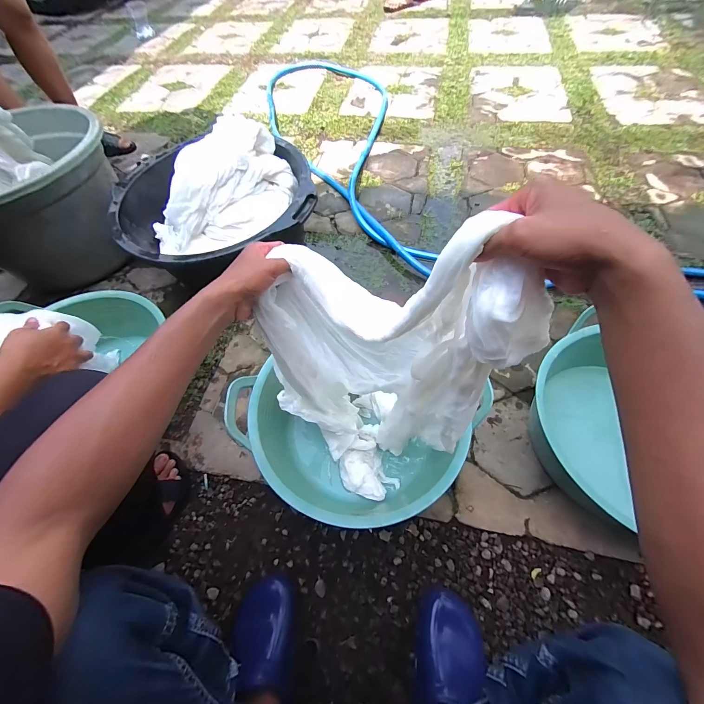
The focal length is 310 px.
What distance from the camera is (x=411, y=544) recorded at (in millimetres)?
592

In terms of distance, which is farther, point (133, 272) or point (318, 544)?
point (133, 272)

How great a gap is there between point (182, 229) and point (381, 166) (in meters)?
0.815

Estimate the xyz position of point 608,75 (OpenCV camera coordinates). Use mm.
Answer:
(1192, -1285, 1424)

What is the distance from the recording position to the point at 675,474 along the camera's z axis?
0.558ft

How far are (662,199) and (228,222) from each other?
1.354 meters

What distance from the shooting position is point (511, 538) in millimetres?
583

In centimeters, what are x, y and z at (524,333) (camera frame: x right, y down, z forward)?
(14.7, -1.6, 26.1)

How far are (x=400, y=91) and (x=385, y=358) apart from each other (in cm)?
158.8

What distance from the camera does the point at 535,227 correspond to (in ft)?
0.659

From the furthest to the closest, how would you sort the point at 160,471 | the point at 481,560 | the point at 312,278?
the point at 160,471
the point at 481,560
the point at 312,278

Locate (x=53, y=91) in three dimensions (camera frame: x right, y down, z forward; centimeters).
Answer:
(-101.7, -88.6, 104.3)

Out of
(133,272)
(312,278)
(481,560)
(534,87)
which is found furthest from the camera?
(534,87)

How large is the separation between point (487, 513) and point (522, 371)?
341mm

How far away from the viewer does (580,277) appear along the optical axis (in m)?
0.213

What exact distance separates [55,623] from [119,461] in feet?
0.341

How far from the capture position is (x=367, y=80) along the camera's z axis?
1.539 meters

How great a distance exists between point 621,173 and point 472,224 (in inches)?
51.43

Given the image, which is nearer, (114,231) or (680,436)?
(680,436)

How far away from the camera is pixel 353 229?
3.395 ft

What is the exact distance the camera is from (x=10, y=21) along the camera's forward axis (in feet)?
2.965

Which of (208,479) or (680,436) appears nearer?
(680,436)

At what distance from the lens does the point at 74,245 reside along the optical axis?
871 millimetres
